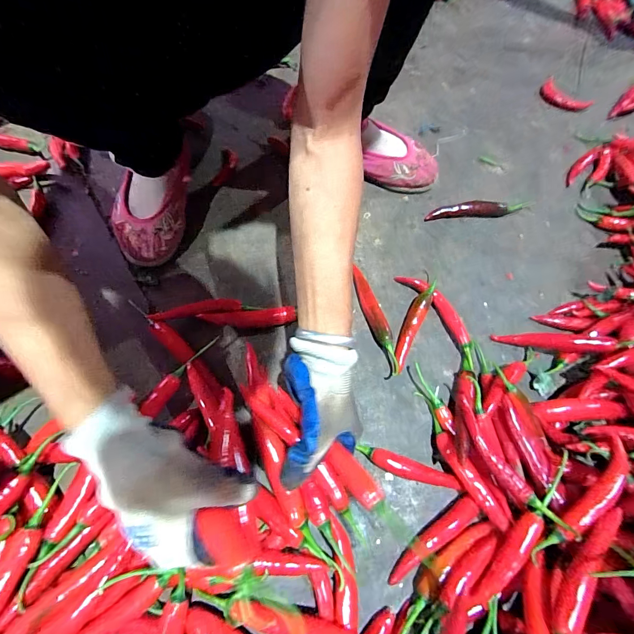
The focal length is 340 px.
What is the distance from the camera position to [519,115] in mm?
619

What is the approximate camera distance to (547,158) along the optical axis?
1.884 feet

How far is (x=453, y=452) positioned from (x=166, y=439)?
276 millimetres

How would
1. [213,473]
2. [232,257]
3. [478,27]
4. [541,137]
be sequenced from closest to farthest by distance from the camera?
[213,473]
[232,257]
[541,137]
[478,27]

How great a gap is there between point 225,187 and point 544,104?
589mm

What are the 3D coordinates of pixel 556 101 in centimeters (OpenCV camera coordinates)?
(43.0, -38.8, 62.0)

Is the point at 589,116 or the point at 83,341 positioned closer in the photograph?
the point at 83,341

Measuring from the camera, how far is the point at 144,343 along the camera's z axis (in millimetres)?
421

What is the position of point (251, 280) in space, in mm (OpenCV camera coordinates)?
(-87, -49, 459)

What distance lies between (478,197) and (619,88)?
454 millimetres

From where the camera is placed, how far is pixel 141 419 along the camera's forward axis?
0.248 metres

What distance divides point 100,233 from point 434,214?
1.574 feet

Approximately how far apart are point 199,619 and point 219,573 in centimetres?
3.4

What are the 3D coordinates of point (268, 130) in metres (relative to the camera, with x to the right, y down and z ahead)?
(-0.079, -0.307, 0.568)

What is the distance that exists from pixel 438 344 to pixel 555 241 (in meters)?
0.259

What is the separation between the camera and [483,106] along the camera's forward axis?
2.052 feet

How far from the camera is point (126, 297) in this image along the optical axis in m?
0.446

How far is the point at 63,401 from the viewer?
23.0cm

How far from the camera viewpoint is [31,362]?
0.778 feet

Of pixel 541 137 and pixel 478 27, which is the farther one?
pixel 478 27

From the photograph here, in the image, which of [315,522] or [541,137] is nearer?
[315,522]

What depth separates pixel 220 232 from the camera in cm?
49.3

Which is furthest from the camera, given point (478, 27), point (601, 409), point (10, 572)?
point (478, 27)
